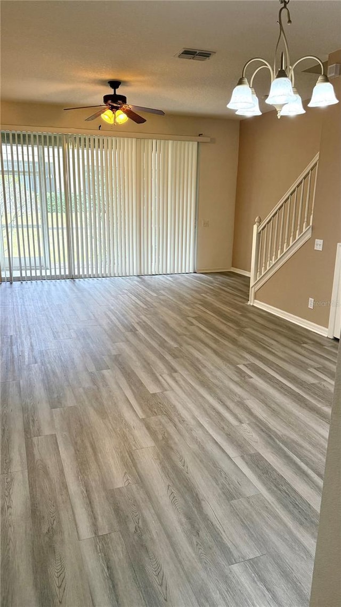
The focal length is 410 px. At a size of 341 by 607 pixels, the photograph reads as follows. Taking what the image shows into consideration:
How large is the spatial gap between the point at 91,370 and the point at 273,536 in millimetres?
2220

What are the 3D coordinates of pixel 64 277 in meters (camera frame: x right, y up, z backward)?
(-1.96, 0.49, -7.60)

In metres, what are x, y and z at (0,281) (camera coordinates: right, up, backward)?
(-2.99, 0.38, -7.23)

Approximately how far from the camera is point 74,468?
2387 mm

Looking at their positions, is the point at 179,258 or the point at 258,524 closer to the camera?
the point at 258,524

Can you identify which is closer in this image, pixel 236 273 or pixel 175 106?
pixel 175 106

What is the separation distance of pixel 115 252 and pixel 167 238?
3.56 ft

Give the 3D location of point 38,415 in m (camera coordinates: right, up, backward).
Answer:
(-0.95, -0.81, -2.97)

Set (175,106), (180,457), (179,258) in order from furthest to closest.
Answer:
1. (179,258)
2. (175,106)
3. (180,457)

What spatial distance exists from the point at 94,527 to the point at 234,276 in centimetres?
685

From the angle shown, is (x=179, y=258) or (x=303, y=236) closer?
(x=303, y=236)

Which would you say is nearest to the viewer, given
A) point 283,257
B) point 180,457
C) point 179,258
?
point 180,457

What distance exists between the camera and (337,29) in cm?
365

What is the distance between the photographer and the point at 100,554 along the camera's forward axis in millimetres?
1802

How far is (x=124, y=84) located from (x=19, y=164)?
2.48 meters

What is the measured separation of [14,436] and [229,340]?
8.51ft

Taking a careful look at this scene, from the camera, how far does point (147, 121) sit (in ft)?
24.7

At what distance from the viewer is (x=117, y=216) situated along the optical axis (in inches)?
301

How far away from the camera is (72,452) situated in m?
2.54

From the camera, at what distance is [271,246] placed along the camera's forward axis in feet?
19.6

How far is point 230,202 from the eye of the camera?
337 inches

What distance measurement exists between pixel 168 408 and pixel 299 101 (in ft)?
8.16

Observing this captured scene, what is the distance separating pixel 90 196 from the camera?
24.3 ft
